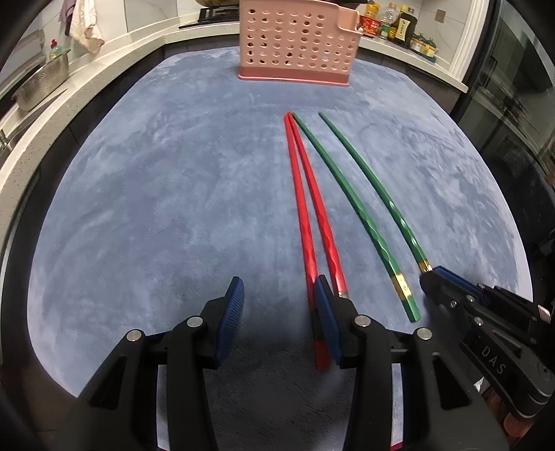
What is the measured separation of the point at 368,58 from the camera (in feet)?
1.84

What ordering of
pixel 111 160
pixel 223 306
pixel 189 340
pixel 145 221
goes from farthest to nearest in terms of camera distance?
pixel 111 160, pixel 145 221, pixel 223 306, pixel 189 340

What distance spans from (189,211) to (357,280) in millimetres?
132

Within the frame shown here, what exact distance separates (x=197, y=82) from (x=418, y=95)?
1.526 ft

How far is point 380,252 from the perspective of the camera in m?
0.15

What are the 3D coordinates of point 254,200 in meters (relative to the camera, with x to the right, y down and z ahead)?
(-0.018, -0.019, 0.163)

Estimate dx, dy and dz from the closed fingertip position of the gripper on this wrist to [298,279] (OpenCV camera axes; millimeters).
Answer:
(14, 0, 5)

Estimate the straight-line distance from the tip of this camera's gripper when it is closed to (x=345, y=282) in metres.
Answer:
0.04

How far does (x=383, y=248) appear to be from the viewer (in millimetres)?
146

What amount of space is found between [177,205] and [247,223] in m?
0.06

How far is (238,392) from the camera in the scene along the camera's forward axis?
9.7 centimetres

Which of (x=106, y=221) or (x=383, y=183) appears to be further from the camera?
(x=383, y=183)

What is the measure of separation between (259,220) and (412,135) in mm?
255

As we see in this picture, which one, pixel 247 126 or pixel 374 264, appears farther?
pixel 247 126

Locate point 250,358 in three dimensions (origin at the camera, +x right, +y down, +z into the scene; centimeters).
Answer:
(-1.7, 7.9, 10.9)

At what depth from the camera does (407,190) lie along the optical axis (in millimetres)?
183

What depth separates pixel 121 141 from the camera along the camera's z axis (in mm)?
194

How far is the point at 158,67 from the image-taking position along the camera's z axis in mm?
323

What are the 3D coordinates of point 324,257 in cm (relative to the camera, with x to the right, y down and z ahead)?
(3.2, 2.2, 14.4)

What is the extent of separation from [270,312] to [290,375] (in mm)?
43

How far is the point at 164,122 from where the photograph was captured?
211mm

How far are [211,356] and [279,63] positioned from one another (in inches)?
13.70

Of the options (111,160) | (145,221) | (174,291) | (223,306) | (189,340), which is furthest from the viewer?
(111,160)

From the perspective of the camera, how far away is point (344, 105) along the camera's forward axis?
0.829 feet

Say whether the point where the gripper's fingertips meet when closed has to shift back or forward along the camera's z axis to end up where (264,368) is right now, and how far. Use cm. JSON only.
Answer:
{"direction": "back", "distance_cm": 2.4}

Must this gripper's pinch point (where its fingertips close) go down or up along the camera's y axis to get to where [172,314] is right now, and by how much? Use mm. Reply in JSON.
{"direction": "down", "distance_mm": 22}

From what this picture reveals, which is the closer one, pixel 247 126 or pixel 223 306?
pixel 223 306
